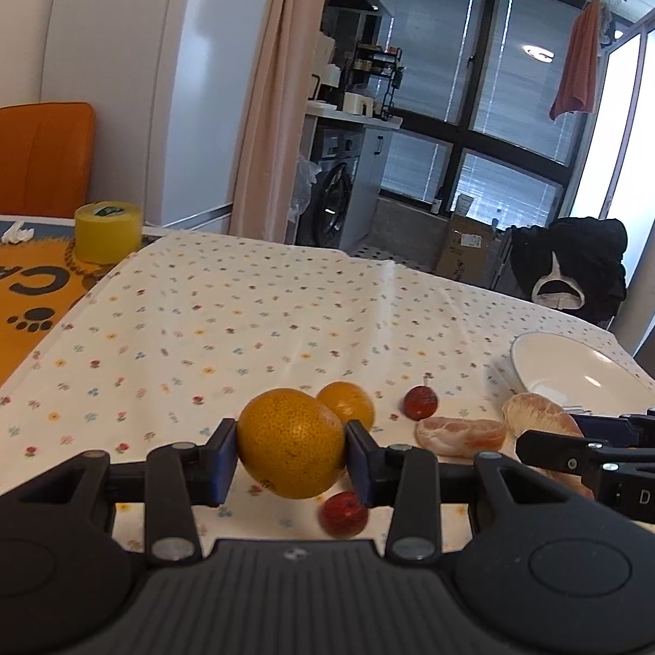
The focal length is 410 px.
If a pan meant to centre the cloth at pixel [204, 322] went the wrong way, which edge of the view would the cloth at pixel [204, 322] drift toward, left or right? left
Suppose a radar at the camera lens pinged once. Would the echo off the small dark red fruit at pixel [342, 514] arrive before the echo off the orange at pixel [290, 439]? no
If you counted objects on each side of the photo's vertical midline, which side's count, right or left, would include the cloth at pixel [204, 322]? left
